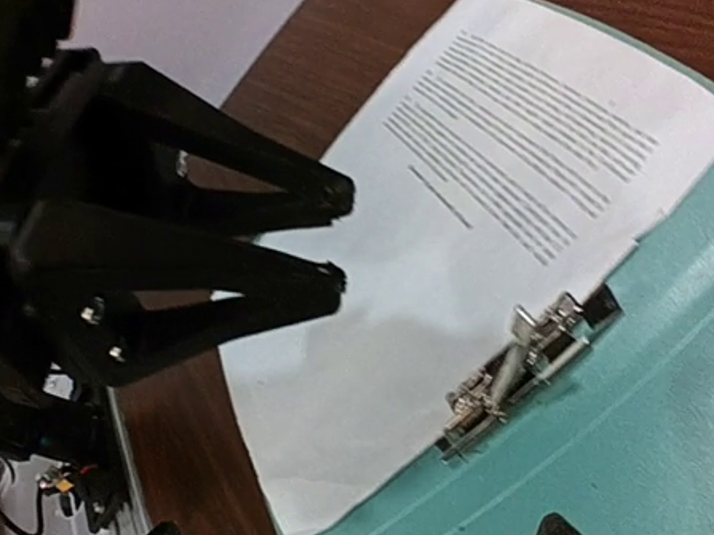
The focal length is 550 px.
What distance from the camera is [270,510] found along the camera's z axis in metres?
0.282

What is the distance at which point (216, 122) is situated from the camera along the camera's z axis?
0.477 feet

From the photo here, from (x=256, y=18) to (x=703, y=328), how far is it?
52.6 cm

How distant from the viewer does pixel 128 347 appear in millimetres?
145

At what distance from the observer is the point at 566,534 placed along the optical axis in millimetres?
81

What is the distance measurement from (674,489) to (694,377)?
0.041m

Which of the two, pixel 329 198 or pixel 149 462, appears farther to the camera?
pixel 149 462

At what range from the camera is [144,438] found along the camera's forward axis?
0.402 m

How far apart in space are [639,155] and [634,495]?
0.144 meters

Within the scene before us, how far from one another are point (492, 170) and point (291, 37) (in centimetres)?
34.3

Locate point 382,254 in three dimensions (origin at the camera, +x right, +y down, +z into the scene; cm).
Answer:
(1.4, -0.7, 30.4)

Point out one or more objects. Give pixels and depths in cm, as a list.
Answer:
- folder (668, 465): 16.5 cm

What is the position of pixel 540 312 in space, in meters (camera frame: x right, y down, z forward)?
(0.079, 0.019, 0.225)

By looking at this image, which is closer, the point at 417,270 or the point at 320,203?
the point at 320,203

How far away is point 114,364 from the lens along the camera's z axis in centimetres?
14.3

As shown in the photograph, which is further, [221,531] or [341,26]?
[341,26]

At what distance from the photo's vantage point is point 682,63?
0.722ft

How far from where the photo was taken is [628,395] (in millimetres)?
186
